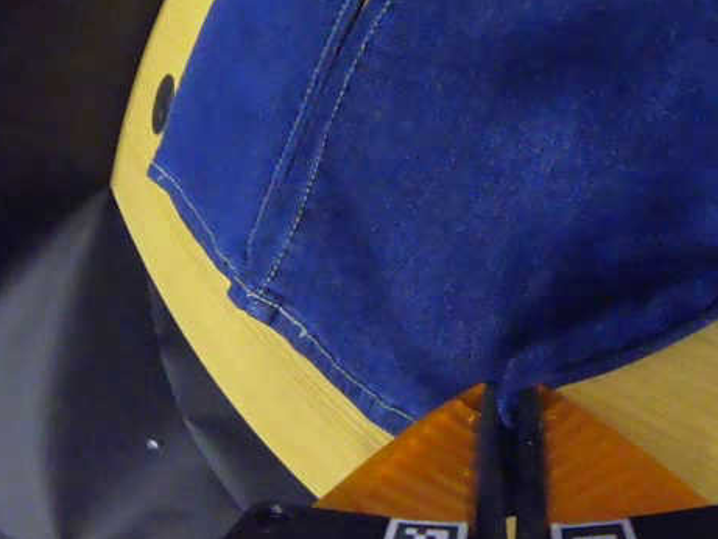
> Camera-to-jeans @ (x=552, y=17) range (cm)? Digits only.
12.0
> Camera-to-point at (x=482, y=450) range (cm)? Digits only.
10.9
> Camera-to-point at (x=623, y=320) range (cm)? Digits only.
12.0
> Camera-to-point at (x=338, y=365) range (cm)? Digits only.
21.4
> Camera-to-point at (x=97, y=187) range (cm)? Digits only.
50.8
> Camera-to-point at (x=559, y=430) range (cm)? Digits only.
11.1
